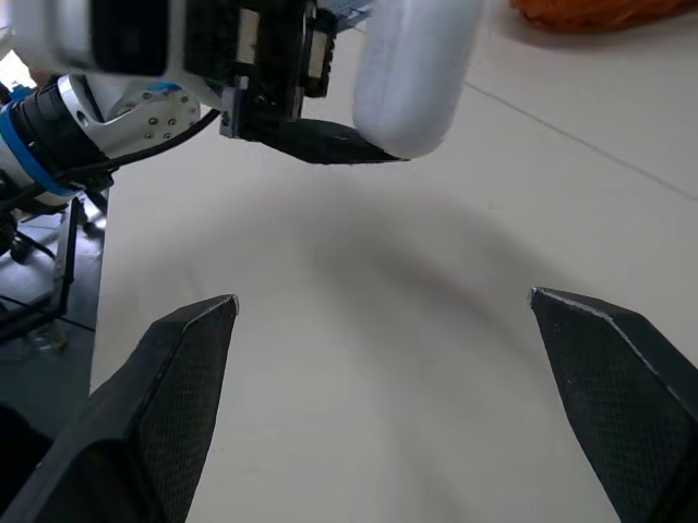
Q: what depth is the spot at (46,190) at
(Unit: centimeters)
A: It's about 27.4 cm away.
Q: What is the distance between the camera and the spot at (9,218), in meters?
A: Looks like 0.276 m.
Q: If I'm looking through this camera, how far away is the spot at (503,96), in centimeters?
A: The depth is 37.7 cm.
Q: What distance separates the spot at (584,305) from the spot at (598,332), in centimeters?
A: 0.7 cm or so.
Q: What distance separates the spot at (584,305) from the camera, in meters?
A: The spot at (584,305) sits about 0.082 m away.
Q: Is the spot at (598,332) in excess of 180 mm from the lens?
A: no
